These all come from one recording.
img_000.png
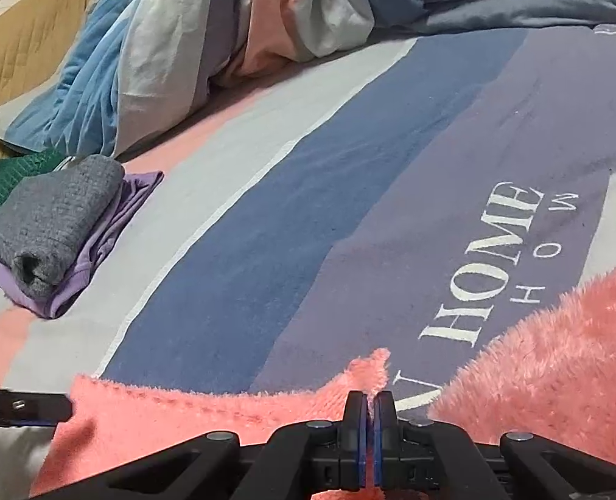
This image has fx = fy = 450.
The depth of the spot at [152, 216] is 18.4 inches.
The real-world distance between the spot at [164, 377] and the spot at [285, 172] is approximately 8.0 inches.
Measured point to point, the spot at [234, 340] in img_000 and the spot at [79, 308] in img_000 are 8.9 inches apart.
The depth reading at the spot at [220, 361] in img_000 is 10.7 inches.
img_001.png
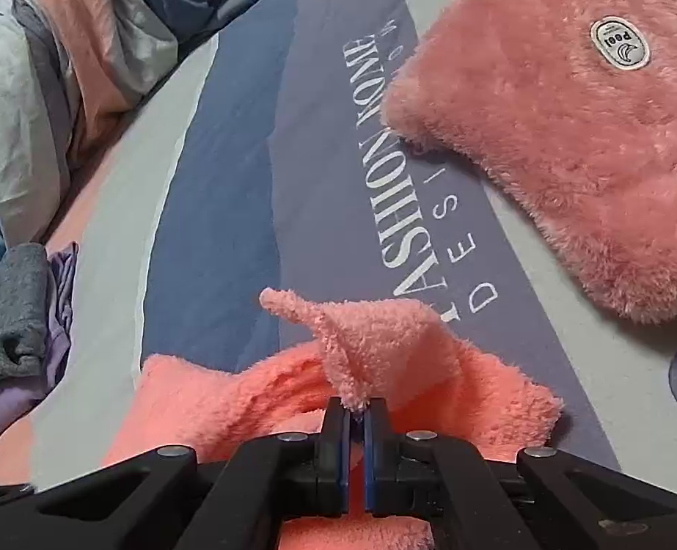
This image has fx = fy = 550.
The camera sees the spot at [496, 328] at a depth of 10.1 inches.
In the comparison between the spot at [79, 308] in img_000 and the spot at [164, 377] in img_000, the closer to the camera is the spot at [164, 377] in img_000.
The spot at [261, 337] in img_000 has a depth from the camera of 10.6 inches.
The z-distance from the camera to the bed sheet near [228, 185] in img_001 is 18.5 inches.
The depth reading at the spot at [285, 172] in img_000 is 15.6 inches.
